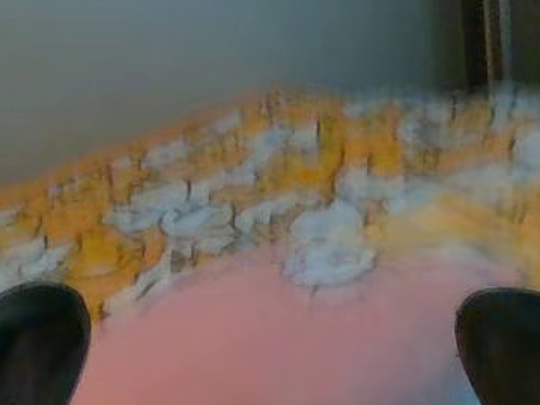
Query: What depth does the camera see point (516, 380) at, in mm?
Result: Roughly 89 mm
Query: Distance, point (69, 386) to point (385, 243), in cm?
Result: Roughly 52.3 cm
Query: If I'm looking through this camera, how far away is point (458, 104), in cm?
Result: Roughly 104.4 cm
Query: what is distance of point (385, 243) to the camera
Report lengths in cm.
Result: Roughly 59.9 cm
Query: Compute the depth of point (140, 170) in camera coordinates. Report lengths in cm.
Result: Roughly 110.7 cm
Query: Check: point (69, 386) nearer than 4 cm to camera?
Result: No
